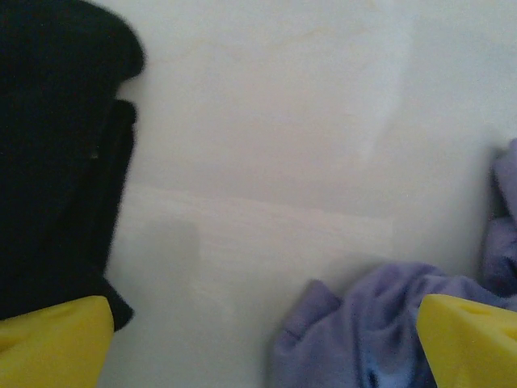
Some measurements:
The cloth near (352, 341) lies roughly 40 millimeters from the fingertips.
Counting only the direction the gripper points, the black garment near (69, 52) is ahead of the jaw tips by 31 millimeters.
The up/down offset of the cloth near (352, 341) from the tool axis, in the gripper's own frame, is 23 millimeters down.
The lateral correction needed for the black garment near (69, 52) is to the left.
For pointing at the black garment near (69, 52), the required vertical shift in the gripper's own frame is up.
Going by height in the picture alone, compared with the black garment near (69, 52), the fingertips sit lower.
